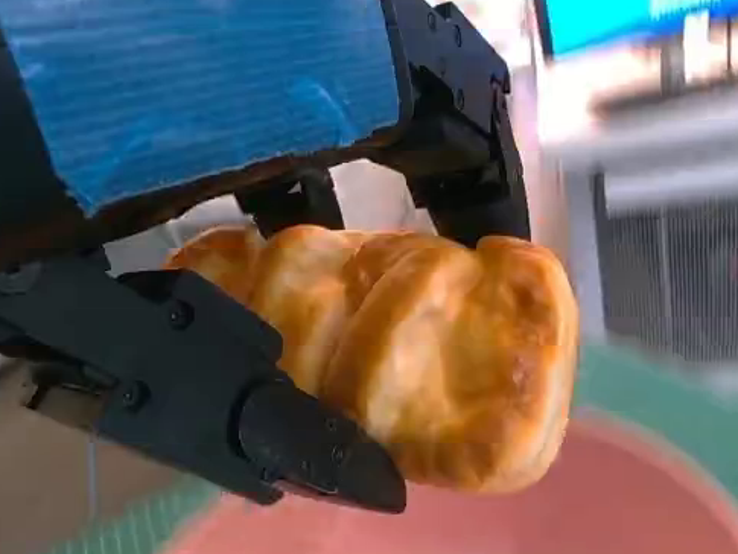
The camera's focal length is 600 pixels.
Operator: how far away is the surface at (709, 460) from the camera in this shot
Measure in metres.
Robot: ~0.307m
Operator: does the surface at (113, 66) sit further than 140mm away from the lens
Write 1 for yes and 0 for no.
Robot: 0
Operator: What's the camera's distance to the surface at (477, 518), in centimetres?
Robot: ~24.8cm
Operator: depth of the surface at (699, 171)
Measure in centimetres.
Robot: ~87.0cm
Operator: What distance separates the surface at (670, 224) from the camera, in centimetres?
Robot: ~97.0cm
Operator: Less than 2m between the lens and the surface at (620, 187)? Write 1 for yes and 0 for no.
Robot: 1
